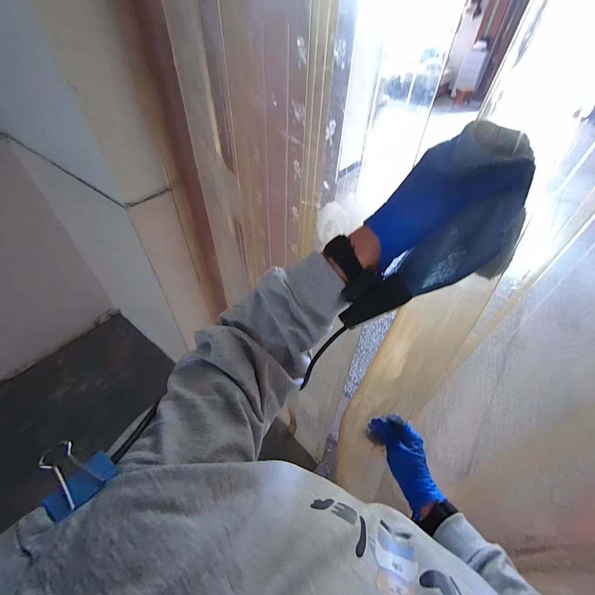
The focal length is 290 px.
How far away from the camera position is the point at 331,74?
1.224 ft

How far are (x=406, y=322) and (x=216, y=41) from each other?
520mm

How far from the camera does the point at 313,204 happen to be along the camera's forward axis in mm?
517

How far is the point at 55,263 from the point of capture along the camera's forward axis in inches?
56.27

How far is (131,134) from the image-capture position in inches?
26.72

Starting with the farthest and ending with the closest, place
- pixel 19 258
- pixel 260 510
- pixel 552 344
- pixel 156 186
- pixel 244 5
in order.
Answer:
pixel 552 344, pixel 19 258, pixel 156 186, pixel 244 5, pixel 260 510

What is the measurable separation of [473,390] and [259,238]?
1346mm

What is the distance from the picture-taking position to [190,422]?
20.9 cm

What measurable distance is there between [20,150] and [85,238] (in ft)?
1.801

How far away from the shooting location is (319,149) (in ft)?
1.473

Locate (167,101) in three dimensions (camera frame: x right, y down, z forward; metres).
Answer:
(-0.302, -0.455, 0.669)

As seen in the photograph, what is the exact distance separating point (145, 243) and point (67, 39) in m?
0.438

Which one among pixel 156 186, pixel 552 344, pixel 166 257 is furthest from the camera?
pixel 552 344

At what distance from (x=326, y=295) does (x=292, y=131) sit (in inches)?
12.79

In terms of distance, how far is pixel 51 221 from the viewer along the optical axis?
51.83 inches

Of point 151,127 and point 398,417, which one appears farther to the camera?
point 151,127

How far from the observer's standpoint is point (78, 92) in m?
0.559

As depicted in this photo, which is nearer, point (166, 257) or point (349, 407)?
point (349, 407)

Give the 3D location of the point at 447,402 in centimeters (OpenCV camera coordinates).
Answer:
(73.8, 51.7, 142.3)

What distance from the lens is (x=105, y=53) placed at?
22.65 inches

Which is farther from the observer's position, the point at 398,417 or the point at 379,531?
the point at 398,417

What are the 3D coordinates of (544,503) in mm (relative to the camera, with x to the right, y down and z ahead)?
(939, 785, 1098)

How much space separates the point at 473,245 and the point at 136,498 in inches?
12.36
